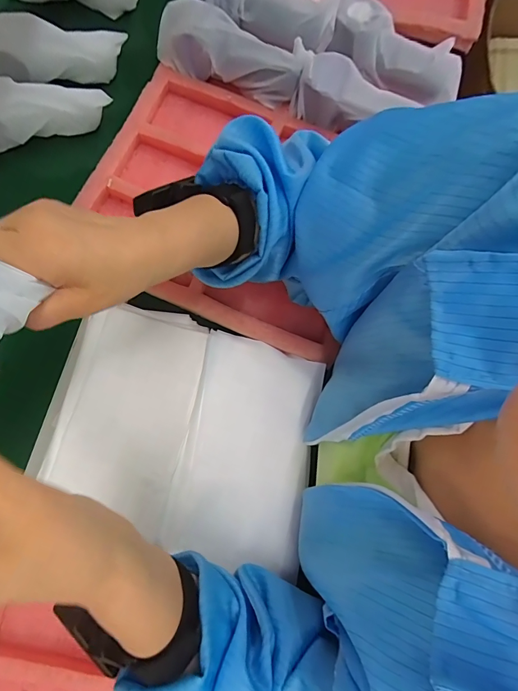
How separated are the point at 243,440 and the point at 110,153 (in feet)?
1.19

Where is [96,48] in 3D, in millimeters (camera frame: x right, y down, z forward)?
(-205, -355, 426)

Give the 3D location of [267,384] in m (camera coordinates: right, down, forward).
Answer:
(0.001, 0.046, 0.405)

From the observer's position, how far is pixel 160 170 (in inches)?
17.06

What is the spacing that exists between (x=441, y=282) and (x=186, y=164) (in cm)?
33.9

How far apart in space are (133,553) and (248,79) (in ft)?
1.65

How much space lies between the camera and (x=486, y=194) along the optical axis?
222 mm

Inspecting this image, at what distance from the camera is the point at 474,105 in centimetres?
25.8

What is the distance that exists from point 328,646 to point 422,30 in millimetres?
703

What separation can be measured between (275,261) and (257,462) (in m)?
0.21

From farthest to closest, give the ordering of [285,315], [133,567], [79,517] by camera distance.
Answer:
[285,315], [133,567], [79,517]

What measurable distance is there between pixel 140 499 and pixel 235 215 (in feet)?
0.91

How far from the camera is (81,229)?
0.21 metres

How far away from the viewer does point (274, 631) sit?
253mm

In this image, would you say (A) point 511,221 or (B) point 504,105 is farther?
(B) point 504,105

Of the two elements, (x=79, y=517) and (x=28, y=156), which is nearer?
(x=79, y=517)

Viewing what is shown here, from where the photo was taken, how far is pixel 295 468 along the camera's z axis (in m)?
0.39

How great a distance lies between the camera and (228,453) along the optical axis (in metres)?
0.39

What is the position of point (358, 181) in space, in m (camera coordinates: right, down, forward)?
(0.064, -0.117, 0.289)

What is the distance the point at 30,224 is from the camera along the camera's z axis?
0.19 m

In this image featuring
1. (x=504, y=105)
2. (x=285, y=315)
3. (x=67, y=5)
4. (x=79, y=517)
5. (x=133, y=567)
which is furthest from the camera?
(x=67, y=5)

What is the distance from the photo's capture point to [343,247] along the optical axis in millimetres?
288
